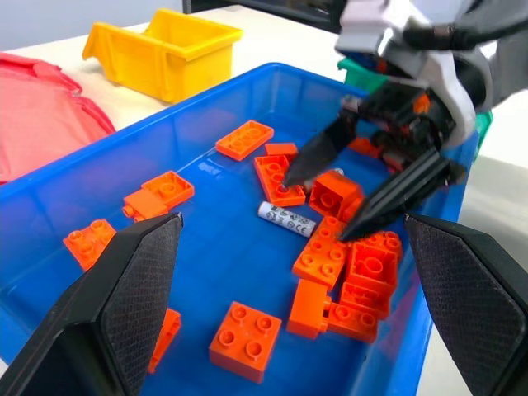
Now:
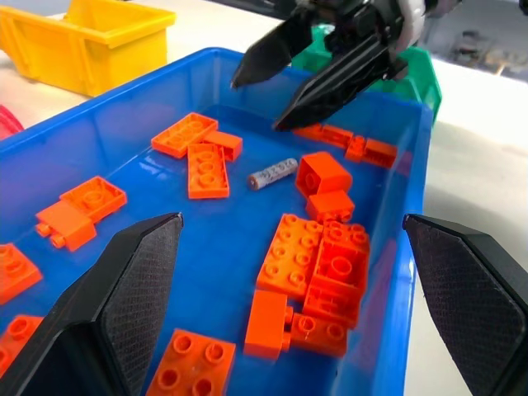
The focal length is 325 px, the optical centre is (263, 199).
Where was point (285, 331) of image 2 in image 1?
[324, 316]
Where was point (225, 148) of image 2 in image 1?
[280, 154]
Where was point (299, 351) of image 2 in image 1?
[335, 335]
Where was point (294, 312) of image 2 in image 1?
[332, 301]
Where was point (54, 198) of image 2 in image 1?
[137, 186]
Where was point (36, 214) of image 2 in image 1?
[124, 198]
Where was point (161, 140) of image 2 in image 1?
[224, 143]
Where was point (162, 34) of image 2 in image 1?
[229, 48]
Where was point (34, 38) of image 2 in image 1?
[123, 50]
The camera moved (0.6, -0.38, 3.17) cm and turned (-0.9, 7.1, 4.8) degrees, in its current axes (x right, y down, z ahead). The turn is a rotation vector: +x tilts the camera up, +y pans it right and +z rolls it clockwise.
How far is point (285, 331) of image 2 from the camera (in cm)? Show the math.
Match in image 1: (324, 316)
Lens distortion: small
Without the rotation = (324, 316) rotated by (0.9, -7.1, -4.8) degrees = (292, 305)
Disparity in y = 305 - 331 = -26 px
Pixels from centre = 305 - 199 = 106 px
Depth = (focal length * move down - pixels from centre * move ahead) / disparity = (325 * (-0.38) - 106 * 3.17) / (-26) = (-123.5 - 336.02) / (-26) = -459.52 / (-26) = 17.7 cm
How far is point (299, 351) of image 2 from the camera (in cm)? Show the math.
Match in image 1: (335, 335)
Lens distortion: small
Without the rotation = (335, 335) rotated by (0.9, -7.1, -4.8) degrees = (304, 322)
Disparity in y = 322 - 351 = -29 px
Pixels from centre = 322 - 199 = 123 px
Depth = (focal length * move down - pixels from centre * move ahead) / disparity = (325 * (-0.38) - 123 * 3.17) / (-29) = (-123.5 - 389.91) / (-29) = -513.41 / (-29) = 17.7 cm
